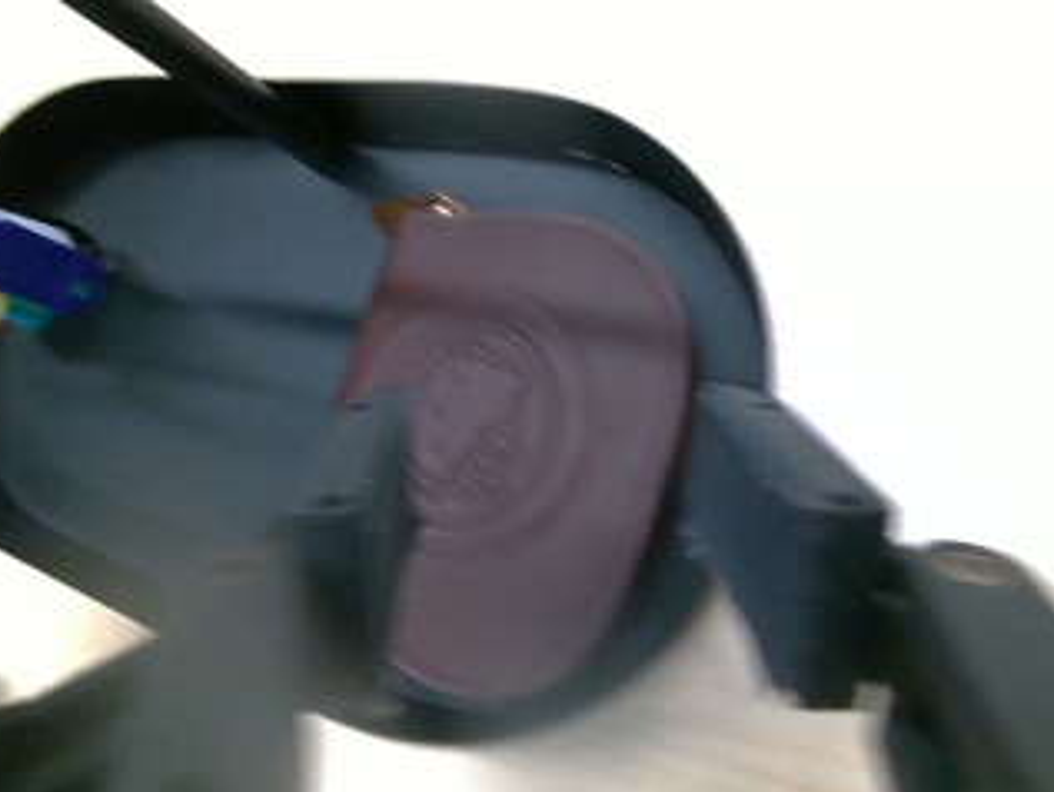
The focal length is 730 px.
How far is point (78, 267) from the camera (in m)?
0.231
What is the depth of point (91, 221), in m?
0.269
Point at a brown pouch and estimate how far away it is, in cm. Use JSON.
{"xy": [523, 324], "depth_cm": 16.2}
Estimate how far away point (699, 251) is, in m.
0.174
